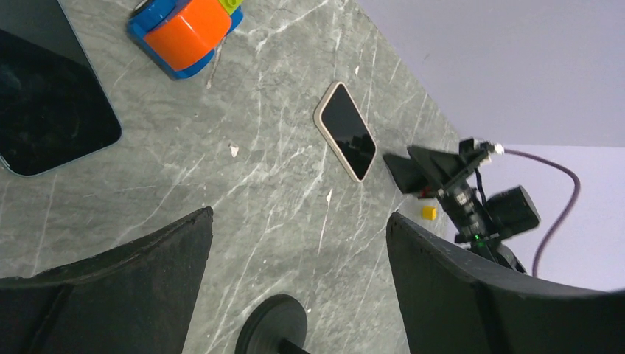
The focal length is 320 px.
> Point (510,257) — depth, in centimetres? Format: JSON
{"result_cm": 50.6}
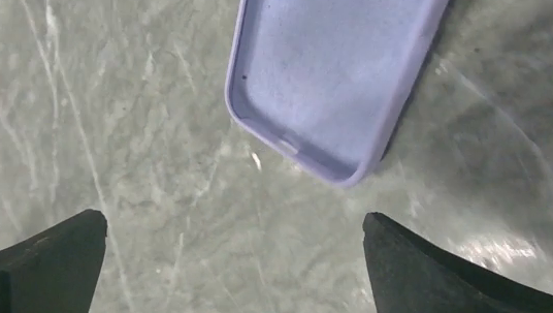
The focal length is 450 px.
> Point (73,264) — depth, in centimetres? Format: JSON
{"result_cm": 12.2}
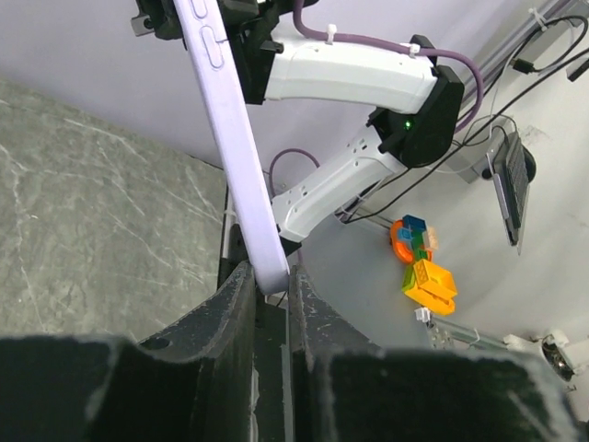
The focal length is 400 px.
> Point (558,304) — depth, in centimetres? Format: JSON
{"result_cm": 170.5}
